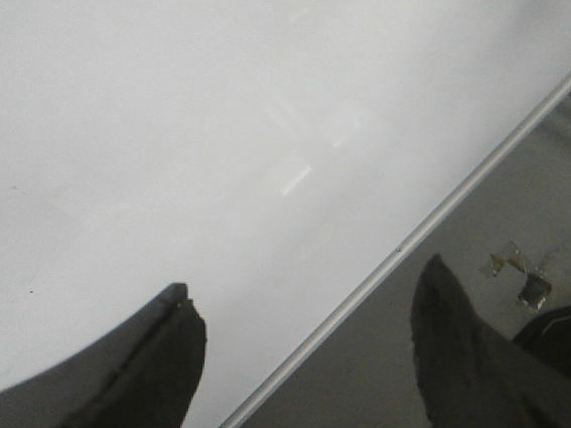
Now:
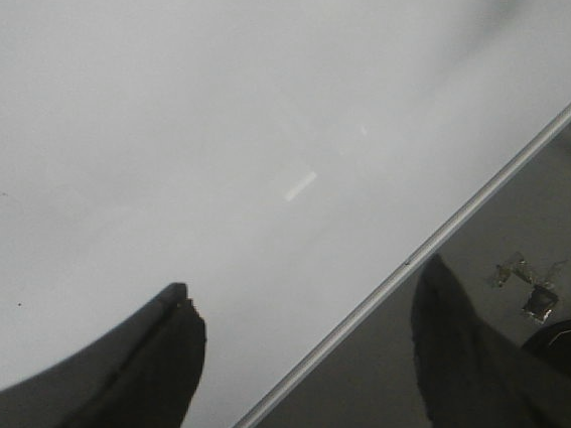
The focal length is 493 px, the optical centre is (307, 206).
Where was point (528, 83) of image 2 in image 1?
[514, 74]
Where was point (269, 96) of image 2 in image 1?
[261, 91]
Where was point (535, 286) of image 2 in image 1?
[528, 275]
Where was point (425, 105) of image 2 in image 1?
[414, 97]
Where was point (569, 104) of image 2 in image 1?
[555, 93]
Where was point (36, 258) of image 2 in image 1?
[38, 254]
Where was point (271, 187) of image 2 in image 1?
[265, 181]
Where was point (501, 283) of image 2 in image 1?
[495, 273]
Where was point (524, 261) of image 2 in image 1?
[517, 250]
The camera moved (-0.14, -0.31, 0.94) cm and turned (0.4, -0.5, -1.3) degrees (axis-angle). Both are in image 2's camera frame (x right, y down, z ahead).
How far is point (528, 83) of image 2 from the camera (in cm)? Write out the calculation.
Match in image 1: (514, 74)
Lens distortion: small
Corrected for the turn = (514, 74) rotated by (-0.4, 0.5, 1.3) degrees = (522, 82)
Shift in x = 522 − 528 = -6 px, too small to triangulate
Estimated depth ≈ 41.2 cm
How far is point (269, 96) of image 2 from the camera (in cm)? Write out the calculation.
Match in image 1: (261, 91)
Lens distortion: small
Corrected for the turn = (261, 91) rotated by (-0.4, 0.5, 1.3) degrees = (268, 94)
Shift in y = 94 − 96 = -2 px, too small to triangulate
Estimated depth ≈ 31.4 cm
